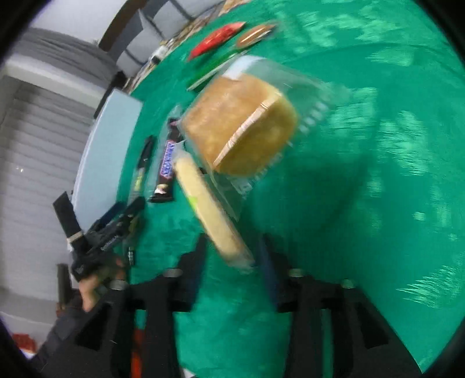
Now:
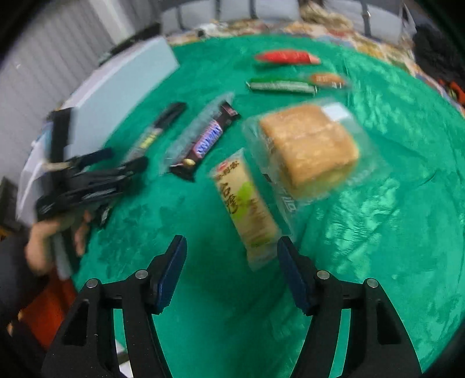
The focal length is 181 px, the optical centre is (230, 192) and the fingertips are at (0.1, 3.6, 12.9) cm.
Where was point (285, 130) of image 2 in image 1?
[195, 121]
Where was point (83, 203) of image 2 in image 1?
[107, 254]
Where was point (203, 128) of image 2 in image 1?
[163, 151]
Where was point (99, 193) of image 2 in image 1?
[109, 243]
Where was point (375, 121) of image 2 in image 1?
[315, 40]
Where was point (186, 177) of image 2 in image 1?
[167, 200]
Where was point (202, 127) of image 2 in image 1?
[162, 151]
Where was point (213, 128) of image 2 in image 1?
[169, 147]
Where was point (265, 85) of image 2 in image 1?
[201, 79]
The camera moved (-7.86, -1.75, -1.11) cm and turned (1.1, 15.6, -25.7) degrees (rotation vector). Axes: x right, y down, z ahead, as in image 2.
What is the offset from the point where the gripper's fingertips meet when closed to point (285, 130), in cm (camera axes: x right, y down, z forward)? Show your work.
In image 1: (195, 121)
Lens distortion: small
Without the rotation = (195, 121) rotated by (-1.1, -15.6, 25.7) degrees = (179, 100)
Shift in x = 179 - 285 = -106 px
Pixels from centre = 179 - 230 = -51 px
Depth = (focal length * move right - pixels from centre * move ahead) / shift = (181 * (-7.86) - (-51) * (-1.11)) / (-106) = (-1422.66 - 56.61) / (-106) = -1479.27 / (-106) = 14.0 cm
Right of the camera ~ 4.6 cm
Down from the camera ~ -5.3 cm
Offset = (right, down, depth) - fingertips = (4.6, -5.3, 14.0) - (0.1, 3.6, 12.9) = (4.5, -8.9, 1.1) cm
Between the fingers? no
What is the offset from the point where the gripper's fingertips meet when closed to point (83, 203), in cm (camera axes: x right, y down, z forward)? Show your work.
In image 1: (107, 254)
Lens distortion: too large to triangulate
Depth ~ 14.2 cm
Right of the camera ~ -15.3 cm
Down from the camera ~ 1.2 cm
Offset = (right, down, depth) - fingertips = (-15.3, 1.2, 14.2) - (0.1, 3.6, 12.9) = (-15.4, -2.4, 1.3) cm
Between the fingers? no
